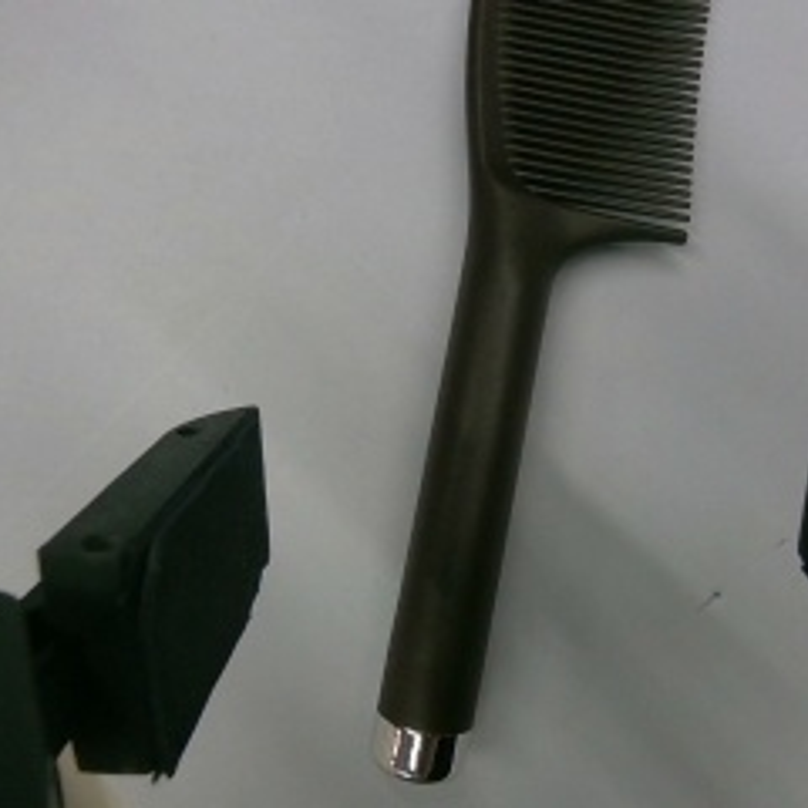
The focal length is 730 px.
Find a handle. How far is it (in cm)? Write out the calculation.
Location: (510, 274)
Edges: (422, 733), (512, 240)
Size in the image = sqrt((512 - 422)^2 + (733 - 240)^2) = 501 px
Real size: about 9.8 cm
Depth = focal length * real size / size in the image = 730 * 9.8 / 501 = 14.3 cm
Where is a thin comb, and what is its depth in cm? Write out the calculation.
Location: (597, 58)
Edges: (501, 100), (695, 119)
Size in the image = sqrt((695 - 501)^2 + (119 - 100)^2) = 195 px
Real size: about 4.2 cm
Depth = focal length * real size / size in the image = 730 * 4.2 / 195 = 15.7 cm
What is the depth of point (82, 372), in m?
0.164
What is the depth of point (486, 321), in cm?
14.8
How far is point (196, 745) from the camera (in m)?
0.157
